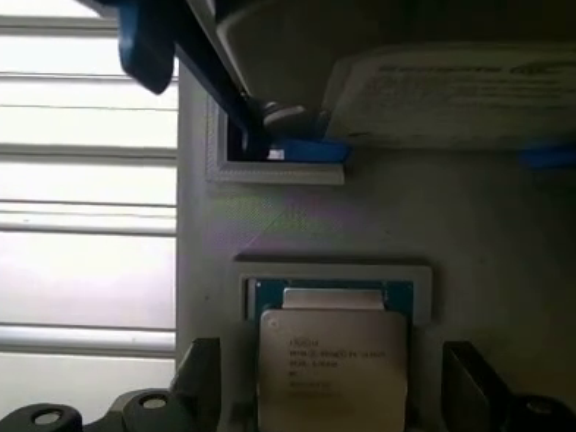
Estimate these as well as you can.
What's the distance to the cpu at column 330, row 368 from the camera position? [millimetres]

165

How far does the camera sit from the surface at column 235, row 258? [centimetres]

17.7

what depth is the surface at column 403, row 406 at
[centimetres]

16.6

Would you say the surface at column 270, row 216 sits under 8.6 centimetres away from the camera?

no

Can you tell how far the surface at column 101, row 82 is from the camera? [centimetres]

17.8

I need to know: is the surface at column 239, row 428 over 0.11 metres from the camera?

yes

